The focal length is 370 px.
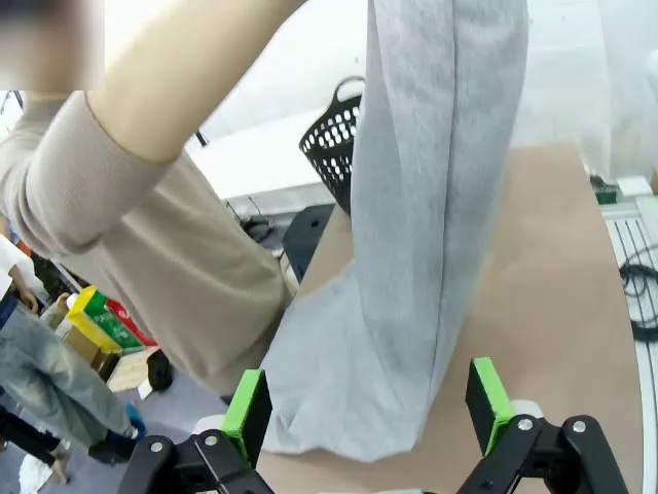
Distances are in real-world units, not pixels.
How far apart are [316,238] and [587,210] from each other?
0.943 metres

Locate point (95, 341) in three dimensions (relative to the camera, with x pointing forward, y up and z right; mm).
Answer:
(2249, -636, -1658)

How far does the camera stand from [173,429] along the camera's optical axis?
64.50 inches

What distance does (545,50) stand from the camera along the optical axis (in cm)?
126.6

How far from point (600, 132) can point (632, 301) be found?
4.375 feet

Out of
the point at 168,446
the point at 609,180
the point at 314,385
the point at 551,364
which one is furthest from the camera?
the point at 609,180

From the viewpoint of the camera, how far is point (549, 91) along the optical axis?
1385mm

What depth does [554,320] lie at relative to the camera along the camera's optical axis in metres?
0.460

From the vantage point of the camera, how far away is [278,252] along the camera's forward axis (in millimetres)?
2233

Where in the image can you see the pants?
(411, 257)

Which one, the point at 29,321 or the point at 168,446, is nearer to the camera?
the point at 168,446

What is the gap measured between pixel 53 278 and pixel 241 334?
2840mm

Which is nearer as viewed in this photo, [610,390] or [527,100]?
[610,390]

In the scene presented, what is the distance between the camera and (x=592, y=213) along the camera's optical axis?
1.821 ft

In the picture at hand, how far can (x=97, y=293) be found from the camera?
2.054 metres

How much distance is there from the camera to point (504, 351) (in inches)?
18.34

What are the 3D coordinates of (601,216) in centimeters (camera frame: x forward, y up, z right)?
(54.1, 6.4, 49.5)

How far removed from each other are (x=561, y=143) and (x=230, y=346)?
0.839 meters
